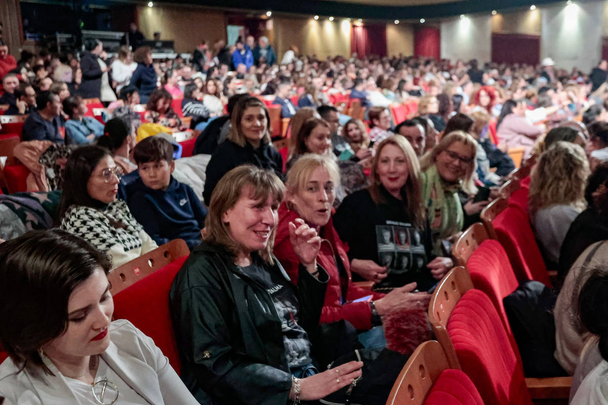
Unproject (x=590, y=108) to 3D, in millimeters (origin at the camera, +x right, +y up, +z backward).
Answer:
(3288, 1082, -6686)

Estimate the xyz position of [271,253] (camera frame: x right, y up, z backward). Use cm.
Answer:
(-11, -17, -194)

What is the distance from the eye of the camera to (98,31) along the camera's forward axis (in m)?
13.2

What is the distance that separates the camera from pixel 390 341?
206 centimetres

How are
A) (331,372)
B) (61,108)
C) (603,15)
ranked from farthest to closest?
(603,15), (61,108), (331,372)

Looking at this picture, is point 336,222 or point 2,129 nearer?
point 336,222

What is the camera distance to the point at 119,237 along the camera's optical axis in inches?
97.5

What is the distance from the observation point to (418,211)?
2903mm

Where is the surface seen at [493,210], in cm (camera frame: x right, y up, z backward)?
(100, -4, -309)

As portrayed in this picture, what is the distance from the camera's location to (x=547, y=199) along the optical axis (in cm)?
299

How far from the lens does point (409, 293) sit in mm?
2219

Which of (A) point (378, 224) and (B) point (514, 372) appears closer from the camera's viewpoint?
(B) point (514, 372)

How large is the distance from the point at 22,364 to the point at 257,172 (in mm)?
894

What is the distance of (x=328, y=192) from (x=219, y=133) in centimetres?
213

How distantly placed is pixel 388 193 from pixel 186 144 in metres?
2.84

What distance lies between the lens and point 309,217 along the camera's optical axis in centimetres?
235

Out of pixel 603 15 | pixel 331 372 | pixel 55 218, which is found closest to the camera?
pixel 331 372

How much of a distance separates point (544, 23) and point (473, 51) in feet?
10.7

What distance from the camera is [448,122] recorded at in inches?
182

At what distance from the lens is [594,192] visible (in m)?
2.46

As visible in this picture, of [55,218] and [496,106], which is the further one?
[496,106]

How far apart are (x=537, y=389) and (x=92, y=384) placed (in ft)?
4.47

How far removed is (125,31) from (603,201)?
15.2m
